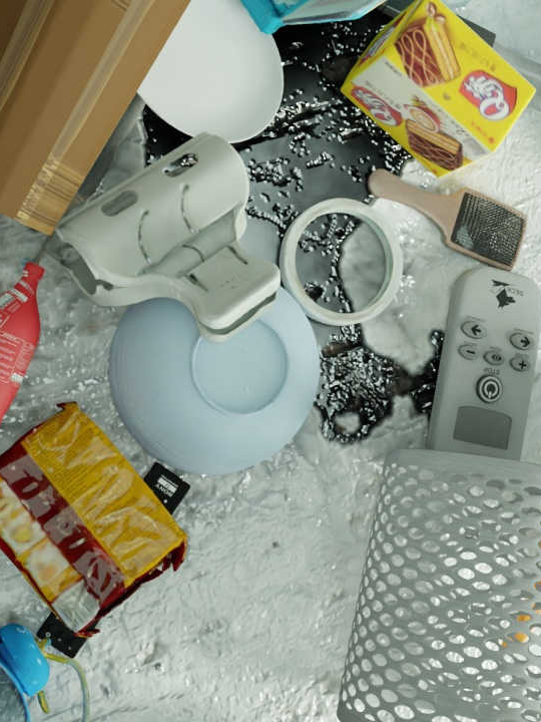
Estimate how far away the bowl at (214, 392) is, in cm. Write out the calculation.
Opposite edges: (109, 380), (319, 380)
Physical span across the view ≈ 14.1 cm
Span in pixels = 319 − 109 = 210 px
Focal length ≈ 920 px
Depth = focal length × physical span ÷ span in pixels = 920 × 14.1 ÷ 210 = 61.8 cm
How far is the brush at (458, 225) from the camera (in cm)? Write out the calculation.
Opposite edges: (368, 178), (521, 245)
Physical span across the view ≈ 12.7 cm
Span in pixels = √((521 − 368)² + (245 − 178)²) = 167 px
Depth = focal length × physical span ÷ span in pixels = 920 × 12.7 ÷ 167 = 70.0 cm
